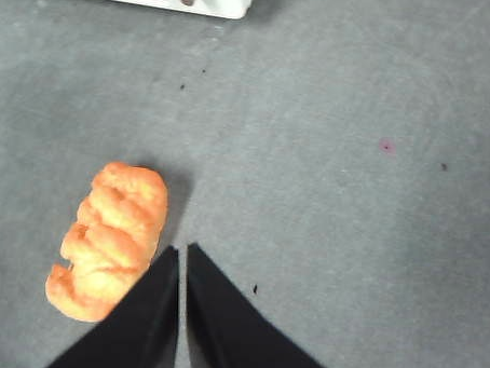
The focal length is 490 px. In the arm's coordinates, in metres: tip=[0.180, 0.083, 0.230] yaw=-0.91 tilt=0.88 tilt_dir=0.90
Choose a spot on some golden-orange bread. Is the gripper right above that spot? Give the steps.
Golden-orange bread: pixel (110, 243)
Going straight down, the gripper lands at: (268, 341)
Offset right in the picture ~ -0.092 m
Offset up in the picture ~ 0.055 m
Picture right, in the arm's axes = (cos(yaw), sin(yaw)) = (cos(-0.91), sin(-0.91)) = (0.614, -0.790)
Picture up, in the arm's axes = (-sin(yaw), cos(yaw)) = (0.790, 0.614)
Move = offset right * picture right + offset up * picture up = -0.092 * (0.614, -0.790) + 0.055 * (0.790, 0.614) = (-0.013, 0.106) m
Goal = tip + move = (0.180, 0.083) + (-0.013, 0.106) = (0.167, 0.189) m
Length of the move = sqrt((-0.013)**2 + 0.106**2) = 0.107 m
Lined up (within 0.02 m)? 0.107 >= 0.02, so no
